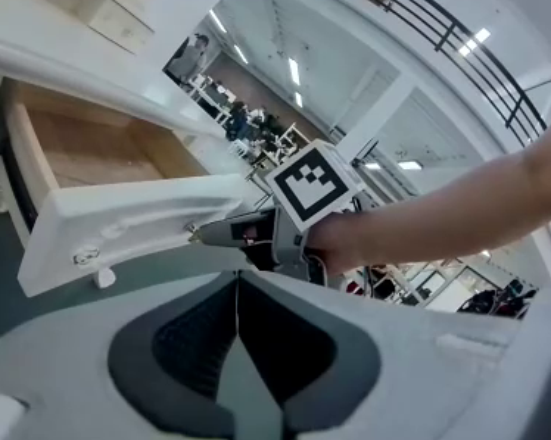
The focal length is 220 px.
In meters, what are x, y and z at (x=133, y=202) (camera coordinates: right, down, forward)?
(-0.105, -0.009, 0.146)

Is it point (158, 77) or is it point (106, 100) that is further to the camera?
point (158, 77)

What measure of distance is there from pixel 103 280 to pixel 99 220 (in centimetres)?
81.1

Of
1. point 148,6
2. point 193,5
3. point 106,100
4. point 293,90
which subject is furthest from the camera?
point 293,90

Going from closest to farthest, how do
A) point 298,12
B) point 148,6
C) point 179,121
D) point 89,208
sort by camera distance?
point 89,208 → point 179,121 → point 148,6 → point 298,12

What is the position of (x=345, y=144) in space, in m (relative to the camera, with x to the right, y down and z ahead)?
(0.775, -0.782, 2.289)

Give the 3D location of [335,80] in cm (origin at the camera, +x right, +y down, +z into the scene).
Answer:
(117.0, -246.7, 348.9)

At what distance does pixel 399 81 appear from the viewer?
2.04 metres

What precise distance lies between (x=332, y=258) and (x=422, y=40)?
3.17 m

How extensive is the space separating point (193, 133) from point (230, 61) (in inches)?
193.46

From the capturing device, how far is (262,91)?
4114mm

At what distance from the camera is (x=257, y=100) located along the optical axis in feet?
13.63

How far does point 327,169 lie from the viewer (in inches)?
7.90

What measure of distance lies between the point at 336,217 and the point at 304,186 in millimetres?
50

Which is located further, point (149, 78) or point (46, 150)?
point (149, 78)

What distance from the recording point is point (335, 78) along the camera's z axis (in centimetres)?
344.4

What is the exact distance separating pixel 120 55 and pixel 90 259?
0.41 meters

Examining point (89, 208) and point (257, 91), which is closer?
point (89, 208)

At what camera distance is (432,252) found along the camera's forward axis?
213mm

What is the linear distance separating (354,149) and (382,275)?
151.0 centimetres

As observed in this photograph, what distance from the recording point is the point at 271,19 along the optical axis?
111.27 inches

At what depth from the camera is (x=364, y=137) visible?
7.348 ft

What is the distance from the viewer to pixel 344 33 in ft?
6.92
